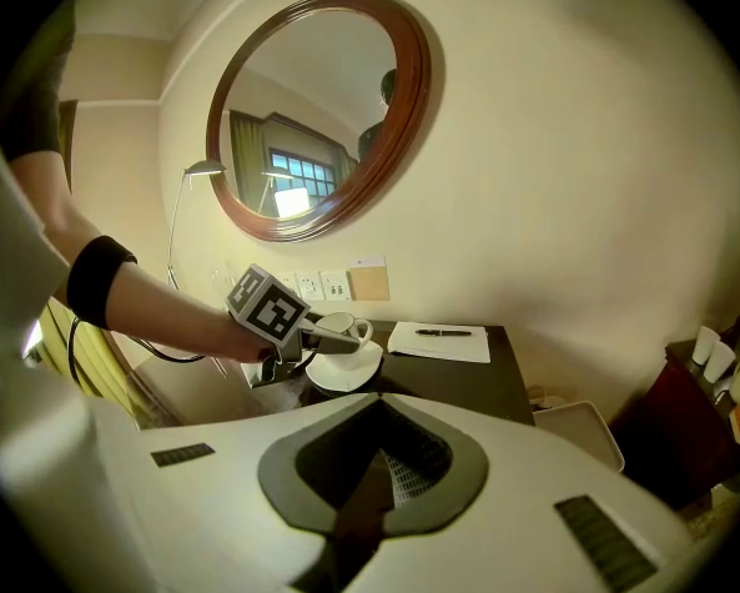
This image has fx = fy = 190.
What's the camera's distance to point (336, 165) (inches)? 14.8 inches
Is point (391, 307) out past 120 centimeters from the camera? no
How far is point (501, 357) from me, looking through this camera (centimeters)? 30.3 centimeters
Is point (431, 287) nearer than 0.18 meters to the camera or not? no
